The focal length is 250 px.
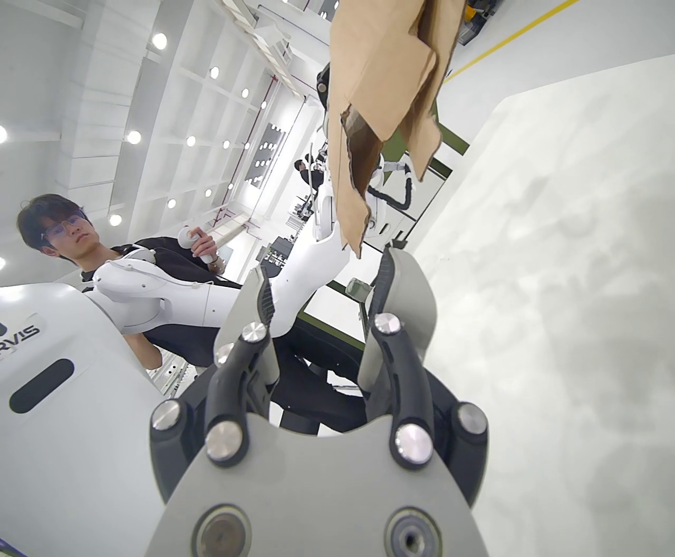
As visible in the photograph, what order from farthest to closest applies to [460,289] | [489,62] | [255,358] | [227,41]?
1. [227,41]
2. [489,62]
3. [460,289]
4. [255,358]

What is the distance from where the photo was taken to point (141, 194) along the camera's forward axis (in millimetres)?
4351

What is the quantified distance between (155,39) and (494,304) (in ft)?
17.94

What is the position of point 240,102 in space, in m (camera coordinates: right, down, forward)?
(-2.021, -3.775, 5.735)

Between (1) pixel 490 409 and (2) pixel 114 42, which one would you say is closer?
(1) pixel 490 409

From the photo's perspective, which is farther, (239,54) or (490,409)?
(239,54)

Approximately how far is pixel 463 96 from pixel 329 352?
3.14 metres

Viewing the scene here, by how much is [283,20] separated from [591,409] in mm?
7267

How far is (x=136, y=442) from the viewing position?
286 millimetres

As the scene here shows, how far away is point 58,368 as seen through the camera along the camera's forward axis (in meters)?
0.26

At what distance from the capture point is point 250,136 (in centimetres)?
636.6

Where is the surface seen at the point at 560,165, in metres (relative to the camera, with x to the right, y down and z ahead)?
(0.314, -0.134, 0.315)

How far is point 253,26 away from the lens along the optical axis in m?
4.68

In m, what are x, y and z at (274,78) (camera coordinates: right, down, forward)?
(-1.382, -4.885, 6.426)

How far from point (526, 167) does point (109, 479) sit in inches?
26.97

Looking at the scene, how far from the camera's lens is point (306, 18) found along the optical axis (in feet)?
16.43

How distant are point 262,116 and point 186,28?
101.67 inches

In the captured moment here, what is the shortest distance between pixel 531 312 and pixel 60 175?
525.0cm

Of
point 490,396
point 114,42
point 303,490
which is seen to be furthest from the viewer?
point 114,42

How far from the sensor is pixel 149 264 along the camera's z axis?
19.73 inches

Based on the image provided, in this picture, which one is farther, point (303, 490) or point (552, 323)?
point (552, 323)

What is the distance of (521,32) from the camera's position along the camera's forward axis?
2.00 m

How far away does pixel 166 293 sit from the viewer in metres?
0.48
